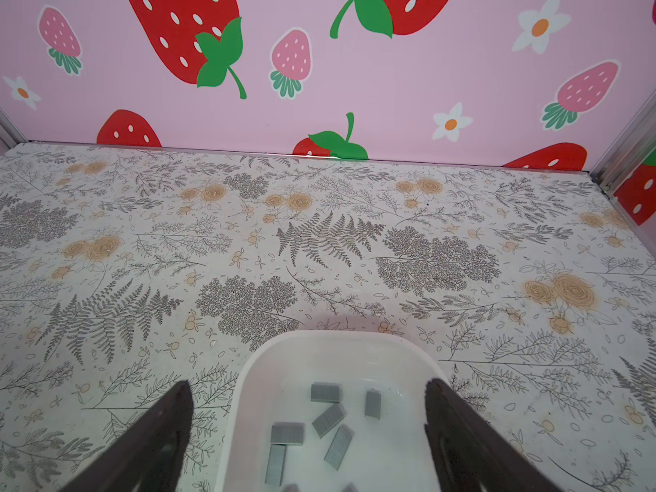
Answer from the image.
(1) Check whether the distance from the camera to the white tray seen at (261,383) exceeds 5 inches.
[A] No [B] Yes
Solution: B
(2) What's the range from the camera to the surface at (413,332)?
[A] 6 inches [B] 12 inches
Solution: B
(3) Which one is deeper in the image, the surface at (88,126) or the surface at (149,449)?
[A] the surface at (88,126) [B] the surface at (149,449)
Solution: A
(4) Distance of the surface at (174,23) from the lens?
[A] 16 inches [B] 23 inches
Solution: A
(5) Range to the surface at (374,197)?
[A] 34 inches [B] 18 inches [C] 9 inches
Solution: B
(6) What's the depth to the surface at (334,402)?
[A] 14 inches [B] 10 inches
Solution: B
